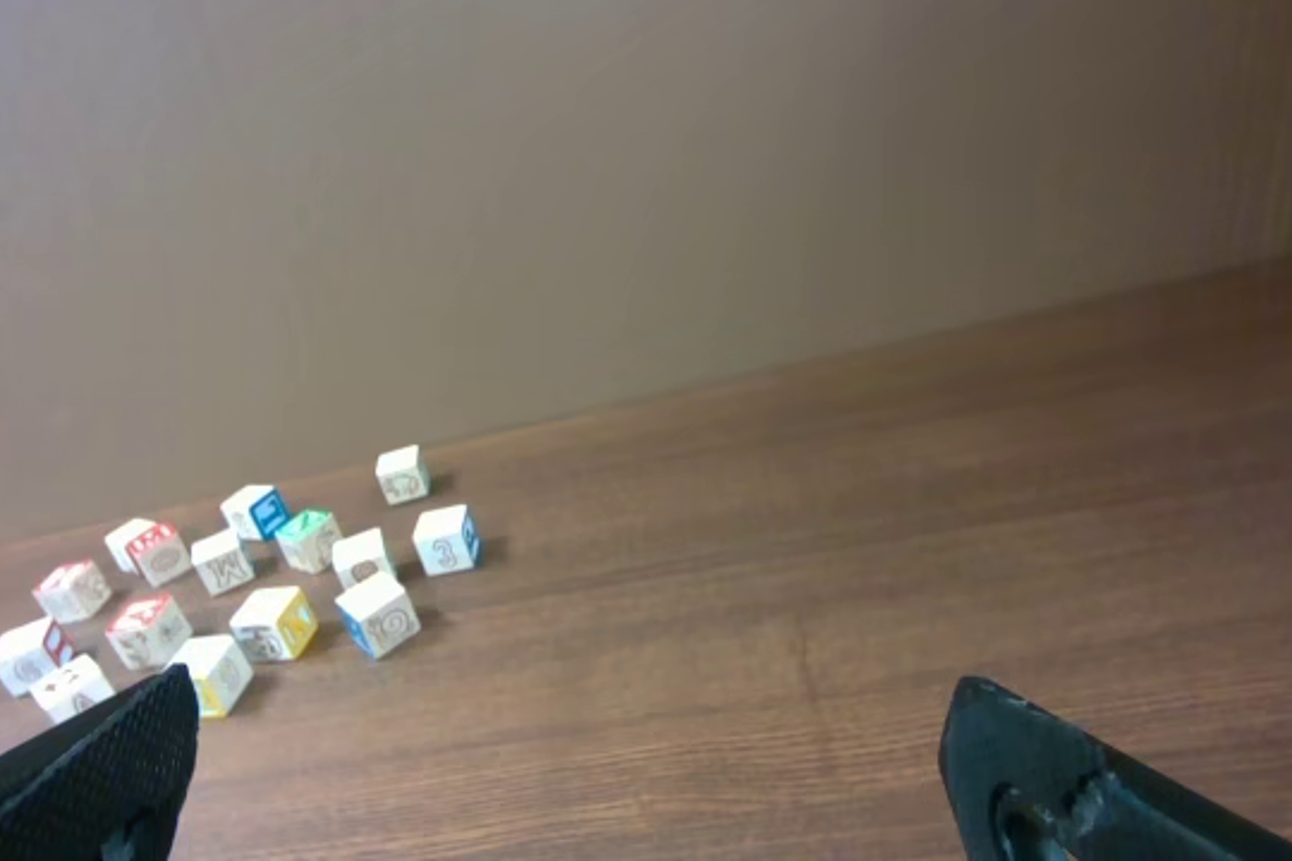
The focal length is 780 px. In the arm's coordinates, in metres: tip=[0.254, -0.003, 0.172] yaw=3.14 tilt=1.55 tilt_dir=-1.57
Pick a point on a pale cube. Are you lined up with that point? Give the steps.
Pale cube: at (75, 685)
Where the gripper would land, going straight down: below the picture
Gap right in the picture ≈ -0.307 m
Gap up in the picture ≈ 0.236 m
Picture right, in the arm's axes = (cos(yaw), sin(yaw)) = (cos(3.14), sin(3.14)) = (-1.000, 0.002)
Picture up, in the arm's axes = (-sin(yaw), cos(yaw)) = (-0.002, -1.000)
Move = gap right × picture right + gap up × picture up = -0.307 × (-1.000, 0.002) + 0.236 × (-0.002, -1.000) = (0.307, -0.237) m
New position = tip + move = (0.254, -0.003) + (0.307, -0.237) = (0.561, -0.240) m
Distance to move = √(0.307² + (-0.237)²) = 0.388 m
Lined up (within 0.02 m)? 0.388 ≥ 0.02, so no
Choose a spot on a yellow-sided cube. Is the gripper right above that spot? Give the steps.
Yellow-sided cube: at (276, 618)
Where the gripper would land, going straight down: below the picture
Gap right in the picture ≈ -0.202 m
Gap up in the picture ≈ 0.262 m
Picture right, in the arm's axes = (cos(yaw), sin(yaw)) = (cos(3.14), sin(3.14)) = (-1.000, 0.002)
Picture up, in the arm's axes = (-sin(yaw), cos(yaw)) = (-0.002, -1.000)
Move = gap right × picture right + gap up × picture up = -0.202 × (-1.000, 0.002) + 0.262 × (-0.002, -1.000) = (0.201, -0.262) m
New position = tip + move = (0.254, -0.003) + (0.201, -0.262) = (0.455, -0.265) m
Distance to move = √(0.201² + (-0.262)²) = 0.330 m
Lined up (within 0.02 m)? 0.330 ≥ 0.02, so no
